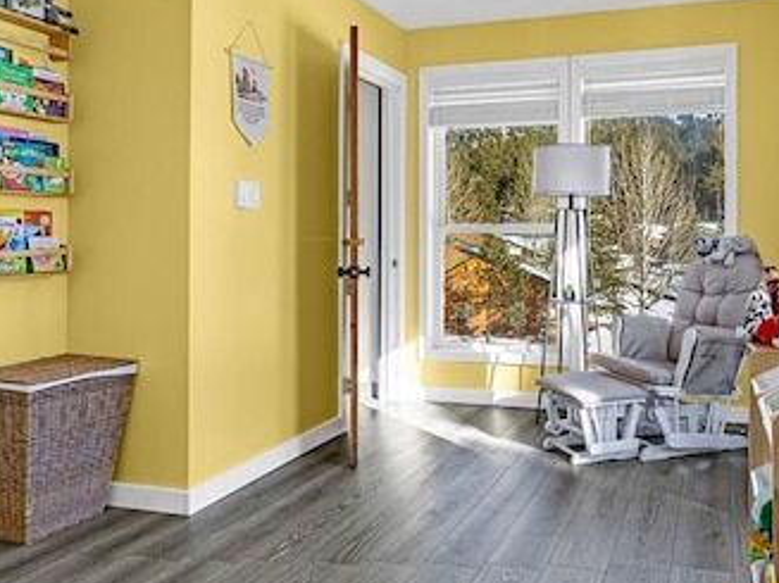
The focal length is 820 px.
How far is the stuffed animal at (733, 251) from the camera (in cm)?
434.2
